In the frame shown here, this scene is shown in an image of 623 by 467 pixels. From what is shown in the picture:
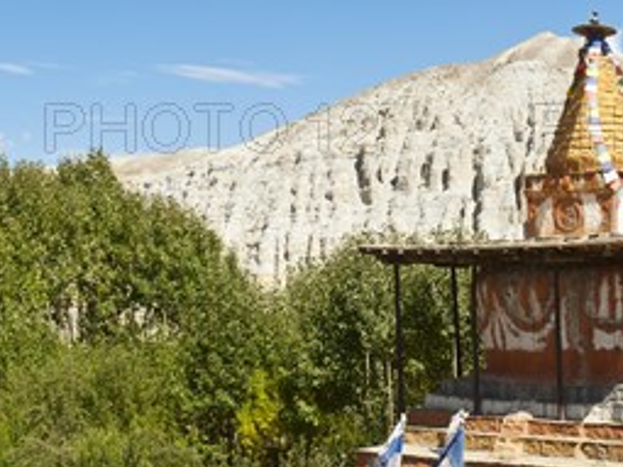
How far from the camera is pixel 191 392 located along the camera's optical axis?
106 ft

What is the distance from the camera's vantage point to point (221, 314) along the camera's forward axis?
109ft

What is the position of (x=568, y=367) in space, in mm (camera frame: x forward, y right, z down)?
(23040, 4461, 2335)

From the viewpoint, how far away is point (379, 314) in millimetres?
30971

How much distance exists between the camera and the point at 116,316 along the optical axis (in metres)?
38.9

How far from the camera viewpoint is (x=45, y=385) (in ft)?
101

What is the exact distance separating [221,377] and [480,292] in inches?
374

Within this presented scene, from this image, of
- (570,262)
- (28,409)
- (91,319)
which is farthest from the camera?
(91,319)

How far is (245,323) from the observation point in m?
32.7

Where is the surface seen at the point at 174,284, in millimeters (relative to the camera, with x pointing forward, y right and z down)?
(39016, -4068, 1523)

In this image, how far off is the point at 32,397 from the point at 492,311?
11.9m

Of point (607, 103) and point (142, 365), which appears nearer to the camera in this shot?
point (607, 103)

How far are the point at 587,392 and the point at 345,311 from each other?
9.69 meters

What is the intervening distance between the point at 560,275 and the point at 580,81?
12.1 feet

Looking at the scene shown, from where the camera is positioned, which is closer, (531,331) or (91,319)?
(531,331)

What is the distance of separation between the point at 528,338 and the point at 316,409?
8.91 m

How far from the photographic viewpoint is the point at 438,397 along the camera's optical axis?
24155 mm

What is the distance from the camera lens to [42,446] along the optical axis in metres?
27.5

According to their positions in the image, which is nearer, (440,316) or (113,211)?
(440,316)

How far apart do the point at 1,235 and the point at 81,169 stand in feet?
18.8

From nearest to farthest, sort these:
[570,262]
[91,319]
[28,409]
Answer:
[570,262], [28,409], [91,319]

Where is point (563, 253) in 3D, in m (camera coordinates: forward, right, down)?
(21.57, 4.11, 0.32)

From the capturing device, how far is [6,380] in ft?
109
